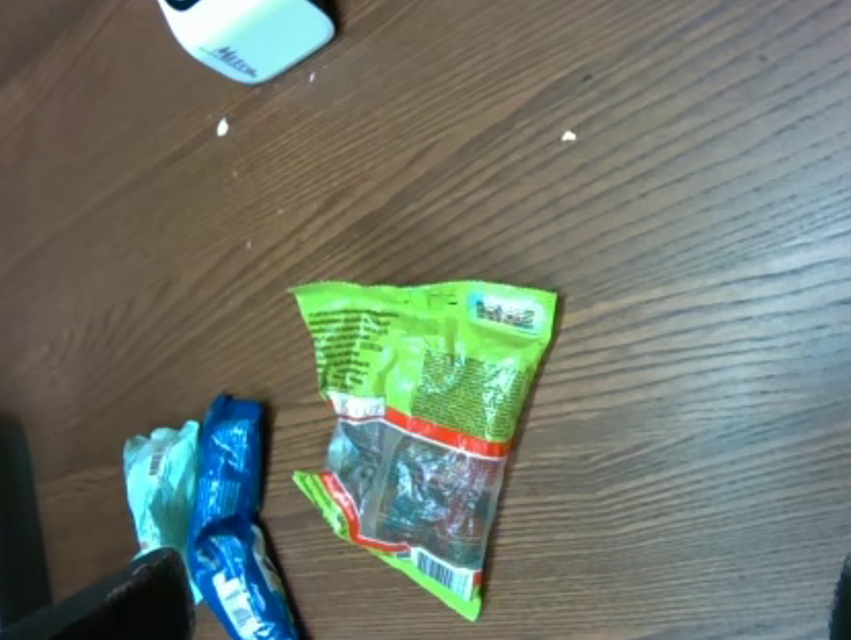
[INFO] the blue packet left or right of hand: left
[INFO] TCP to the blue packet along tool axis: 26.4 centimeters
